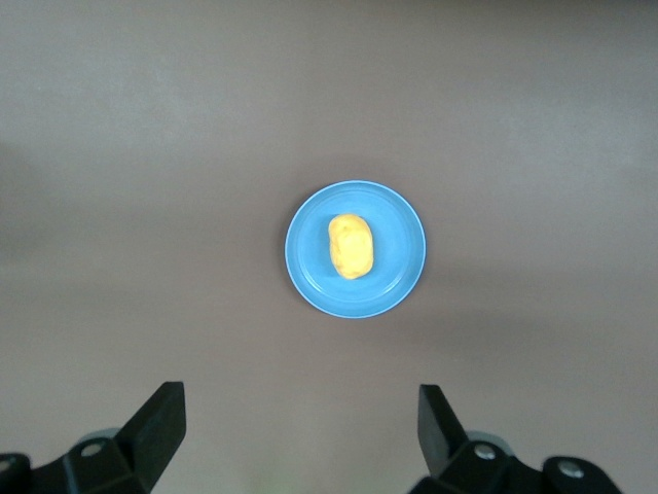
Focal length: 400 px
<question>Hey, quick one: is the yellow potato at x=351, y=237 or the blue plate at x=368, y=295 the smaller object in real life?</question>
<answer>The yellow potato</answer>
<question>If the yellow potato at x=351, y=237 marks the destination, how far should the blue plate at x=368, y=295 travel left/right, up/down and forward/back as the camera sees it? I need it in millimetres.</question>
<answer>29 mm to the left; 85 mm up; 57 mm back</answer>
